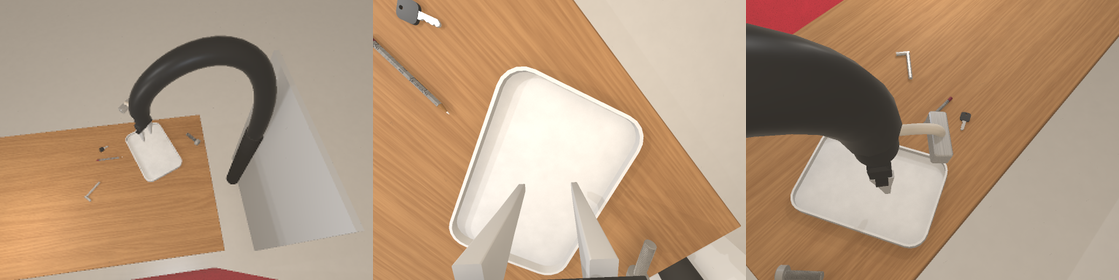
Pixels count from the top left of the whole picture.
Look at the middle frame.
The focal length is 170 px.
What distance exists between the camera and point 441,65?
187mm

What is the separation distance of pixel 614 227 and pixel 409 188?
0.298 m

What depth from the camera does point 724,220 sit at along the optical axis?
233mm

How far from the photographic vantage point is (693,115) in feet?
2.687

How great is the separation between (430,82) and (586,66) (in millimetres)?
181

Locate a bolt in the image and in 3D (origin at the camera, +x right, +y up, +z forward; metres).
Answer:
(642, 260), at (0.117, -0.169, 0.231)

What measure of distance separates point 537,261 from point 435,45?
319 millimetres

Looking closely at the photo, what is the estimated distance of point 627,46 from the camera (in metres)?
0.745

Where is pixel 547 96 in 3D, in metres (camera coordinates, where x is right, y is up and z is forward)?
(-0.014, 0.050, 0.191)

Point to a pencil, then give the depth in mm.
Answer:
(408, 76), 185 mm

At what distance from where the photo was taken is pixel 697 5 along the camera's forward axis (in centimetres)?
69.7

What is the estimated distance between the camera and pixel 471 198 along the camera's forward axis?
0.755ft

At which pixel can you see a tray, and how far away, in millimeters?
[545, 159], 212 millimeters

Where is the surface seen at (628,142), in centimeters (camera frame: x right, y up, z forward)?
(8.5, -0.3, 20.3)

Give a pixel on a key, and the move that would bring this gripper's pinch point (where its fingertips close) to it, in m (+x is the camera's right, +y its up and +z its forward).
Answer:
(414, 14), offset (-0.140, 0.174, 0.017)

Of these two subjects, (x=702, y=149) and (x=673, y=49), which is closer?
(x=673, y=49)

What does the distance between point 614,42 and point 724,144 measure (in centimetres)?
76.5

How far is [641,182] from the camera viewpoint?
0.724 feet

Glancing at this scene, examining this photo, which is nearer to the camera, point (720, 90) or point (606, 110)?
point (606, 110)

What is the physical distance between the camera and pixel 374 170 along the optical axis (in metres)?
0.225

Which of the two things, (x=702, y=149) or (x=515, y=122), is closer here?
(x=515, y=122)
